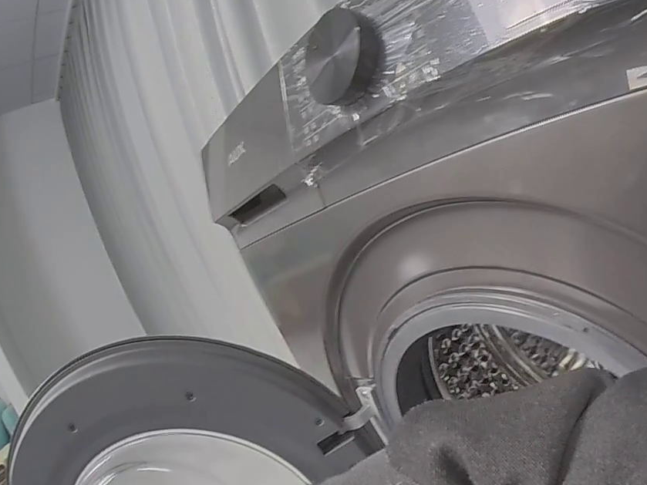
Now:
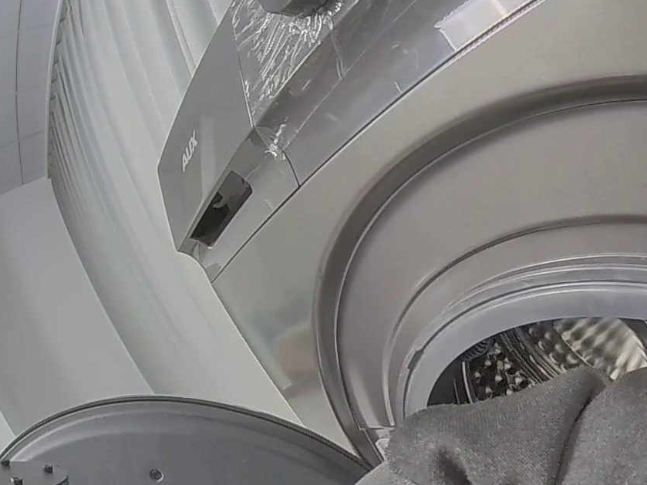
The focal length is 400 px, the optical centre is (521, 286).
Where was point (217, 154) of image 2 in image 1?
[262, 166]
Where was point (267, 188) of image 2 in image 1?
[299, 201]
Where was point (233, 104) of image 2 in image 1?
[276, 131]
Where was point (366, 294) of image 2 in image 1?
[364, 284]
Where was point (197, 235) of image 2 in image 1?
[235, 215]
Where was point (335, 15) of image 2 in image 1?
[362, 113]
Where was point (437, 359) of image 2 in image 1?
[409, 335]
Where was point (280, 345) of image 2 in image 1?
[292, 307]
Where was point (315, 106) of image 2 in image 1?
[342, 161]
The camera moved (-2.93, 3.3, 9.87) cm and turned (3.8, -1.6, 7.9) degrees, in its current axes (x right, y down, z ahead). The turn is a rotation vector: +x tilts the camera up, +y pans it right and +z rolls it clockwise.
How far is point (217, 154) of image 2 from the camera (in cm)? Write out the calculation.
Match in image 1: (262, 166)
Lens distortion: too large to triangulate
Depth ≈ 20.7 cm
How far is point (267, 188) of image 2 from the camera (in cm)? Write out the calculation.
Match in image 1: (299, 201)
Lens distortion: too large to triangulate
Depth ≈ 20.9 cm
